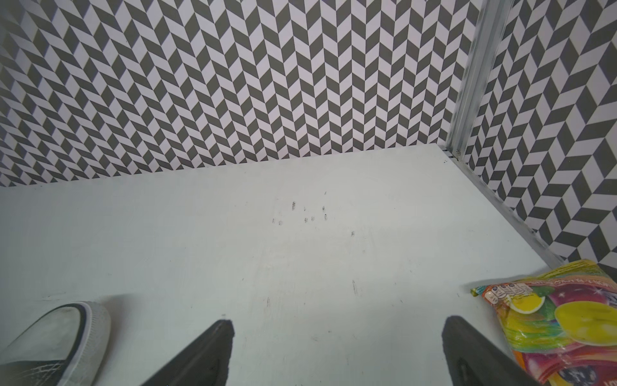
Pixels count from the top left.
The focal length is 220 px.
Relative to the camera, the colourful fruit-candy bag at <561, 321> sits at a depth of 167 millimetres.
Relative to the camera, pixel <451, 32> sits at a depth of 377 millimetres.
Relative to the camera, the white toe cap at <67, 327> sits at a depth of 210 millimetres.
